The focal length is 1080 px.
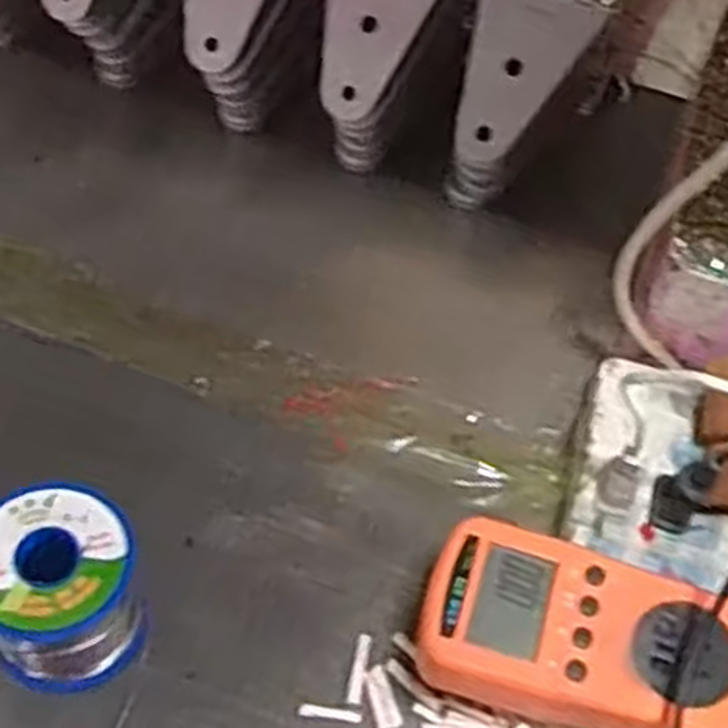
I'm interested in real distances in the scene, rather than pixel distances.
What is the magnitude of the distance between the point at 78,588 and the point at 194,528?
89 mm

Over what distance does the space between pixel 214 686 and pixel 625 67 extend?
458 mm

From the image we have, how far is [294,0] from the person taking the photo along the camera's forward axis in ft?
2.001

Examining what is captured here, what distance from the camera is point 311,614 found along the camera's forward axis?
1.571 ft

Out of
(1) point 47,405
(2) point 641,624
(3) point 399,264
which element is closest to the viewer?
(2) point 641,624

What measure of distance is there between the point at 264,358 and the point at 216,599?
0.442 feet

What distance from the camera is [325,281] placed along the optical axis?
587mm

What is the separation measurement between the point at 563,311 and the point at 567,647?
0.743ft

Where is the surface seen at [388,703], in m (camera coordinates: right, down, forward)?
(0.010, 0.144, 0.453)

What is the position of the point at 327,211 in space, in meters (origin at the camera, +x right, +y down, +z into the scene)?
(-0.021, -0.086, 0.617)

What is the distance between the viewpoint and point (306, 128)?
0.649 m

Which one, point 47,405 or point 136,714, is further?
point 47,405

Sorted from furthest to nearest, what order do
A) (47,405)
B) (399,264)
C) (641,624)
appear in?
(399,264)
(47,405)
(641,624)

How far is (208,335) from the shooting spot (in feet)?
1.850

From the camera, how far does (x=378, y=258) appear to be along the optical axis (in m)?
0.600

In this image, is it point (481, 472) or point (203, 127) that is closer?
point (481, 472)

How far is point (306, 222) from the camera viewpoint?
2.001 feet

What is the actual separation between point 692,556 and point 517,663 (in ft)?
0.384

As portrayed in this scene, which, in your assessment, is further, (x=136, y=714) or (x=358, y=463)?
(x=358, y=463)

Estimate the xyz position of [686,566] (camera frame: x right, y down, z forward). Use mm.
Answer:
(144, 90, 476)

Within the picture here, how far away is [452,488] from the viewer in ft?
1.710

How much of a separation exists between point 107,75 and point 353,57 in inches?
6.44

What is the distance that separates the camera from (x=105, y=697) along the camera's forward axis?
0.446 m
